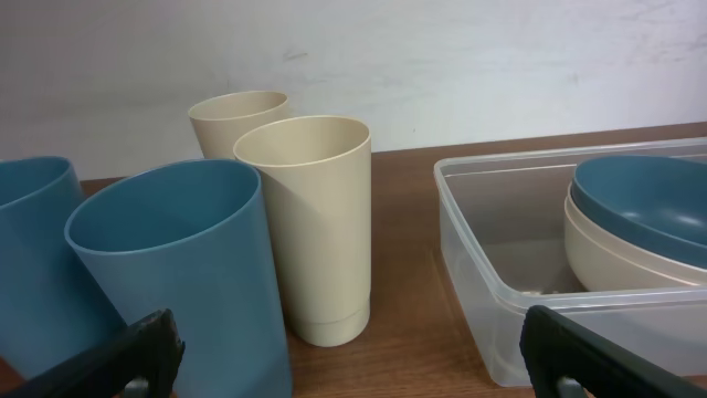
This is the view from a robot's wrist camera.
The blue bowl @ [639, 194] would linger in the frame longest under a pan in which direction, left or right?

right

Sideways bump of the blue cup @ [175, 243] with the gripper: trailing edge is left or right, camera view?

right

